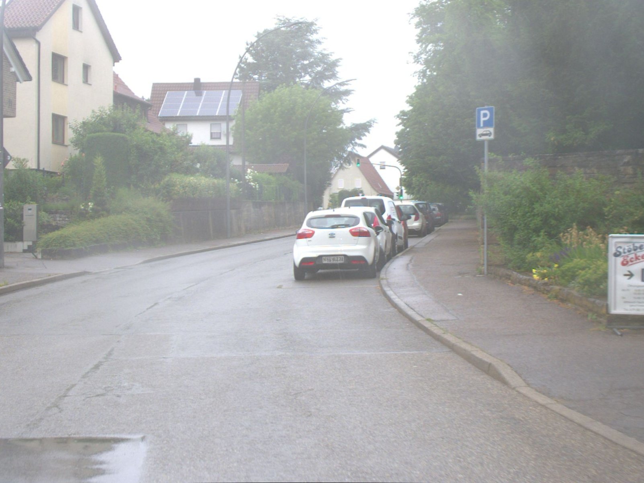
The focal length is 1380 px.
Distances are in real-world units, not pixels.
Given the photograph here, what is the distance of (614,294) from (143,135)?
4512 centimetres

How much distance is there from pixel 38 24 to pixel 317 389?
171 feet

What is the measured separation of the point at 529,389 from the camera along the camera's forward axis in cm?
1143

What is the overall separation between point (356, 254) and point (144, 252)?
14726 mm

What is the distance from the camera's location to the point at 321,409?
10754mm

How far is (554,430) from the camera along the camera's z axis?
949 centimetres

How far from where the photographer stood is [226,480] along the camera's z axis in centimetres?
800

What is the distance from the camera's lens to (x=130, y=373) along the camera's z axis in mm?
12975

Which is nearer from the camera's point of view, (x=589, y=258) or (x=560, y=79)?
(x=589, y=258)

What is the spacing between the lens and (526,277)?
23.0 metres

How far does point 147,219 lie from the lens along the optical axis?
49289 millimetres

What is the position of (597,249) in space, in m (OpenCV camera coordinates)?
(4.08, 0.11, 20.53)

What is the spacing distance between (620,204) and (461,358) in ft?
34.3

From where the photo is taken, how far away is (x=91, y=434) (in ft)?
31.9

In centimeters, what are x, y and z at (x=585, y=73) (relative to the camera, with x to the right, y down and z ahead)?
(534, -338, 2799)

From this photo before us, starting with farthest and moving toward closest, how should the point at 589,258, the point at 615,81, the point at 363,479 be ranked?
1. the point at 615,81
2. the point at 589,258
3. the point at 363,479

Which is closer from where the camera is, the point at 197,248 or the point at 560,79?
the point at 560,79

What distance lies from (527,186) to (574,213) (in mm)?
941

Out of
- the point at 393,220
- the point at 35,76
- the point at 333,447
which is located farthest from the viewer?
the point at 35,76

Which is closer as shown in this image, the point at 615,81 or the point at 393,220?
the point at 615,81

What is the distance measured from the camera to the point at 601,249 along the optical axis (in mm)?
20362

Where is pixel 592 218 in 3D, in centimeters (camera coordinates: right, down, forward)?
(459, -39, 2350)

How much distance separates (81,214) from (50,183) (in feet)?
7.00
